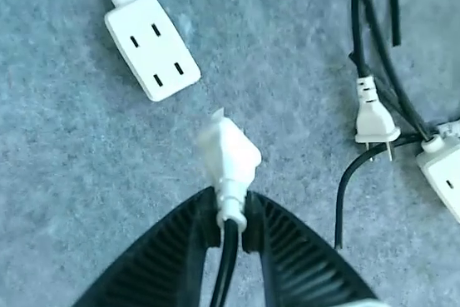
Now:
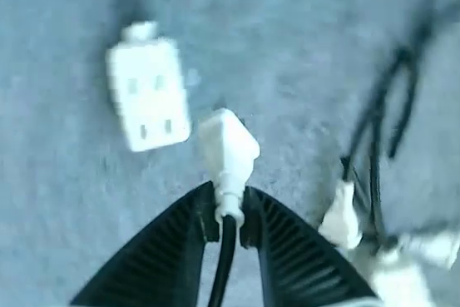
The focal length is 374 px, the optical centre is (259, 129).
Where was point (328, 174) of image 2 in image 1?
[344, 81]
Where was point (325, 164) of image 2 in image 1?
[338, 71]
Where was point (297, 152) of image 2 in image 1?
[307, 66]
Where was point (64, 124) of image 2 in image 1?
[85, 106]
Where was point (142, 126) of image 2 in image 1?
[155, 75]
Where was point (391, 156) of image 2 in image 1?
[397, 41]
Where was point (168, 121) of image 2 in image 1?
[176, 64]
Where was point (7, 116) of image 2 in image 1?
[32, 114]
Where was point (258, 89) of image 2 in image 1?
[248, 16]
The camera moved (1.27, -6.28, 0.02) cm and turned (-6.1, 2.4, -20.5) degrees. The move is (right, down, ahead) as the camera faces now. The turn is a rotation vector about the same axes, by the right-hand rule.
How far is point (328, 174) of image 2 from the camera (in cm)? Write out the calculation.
In image 1: (344, 81)
Lens distortion: small
With the camera's turn undone = (344, 81) rotated by (6.1, -2.4, 20.5) degrees = (348, 72)
Disparity in y = 72 - 174 = -102 px
Pixels from centre = 72 - 129 = -57 px
Depth = (focal length * move down - pixels from centre * move ahead) / disparity = (374 * (-6.28) - (-57) * 0.02) / (-102) = (-2348.72 - (-1.14)) / (-102) = -2347.58 / (-102) = 23.0 cm
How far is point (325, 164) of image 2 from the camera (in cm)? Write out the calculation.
In image 1: (338, 71)
Lens distortion: small
With the camera's turn undone = (338, 71) rotated by (6.1, -2.4, 20.5) degrees = (346, 60)
Disparity in y = 60 - 164 = -104 px
Pixels from centre = 60 - 129 = -69 px
Depth = (focal length * move down - pixels from centre * move ahead) / disparity = (374 * (-6.28) - (-69) * 0.02) / (-104) = (-2348.72 - (-1.38)) / (-104) = -2347.34 / (-104) = 22.6 cm
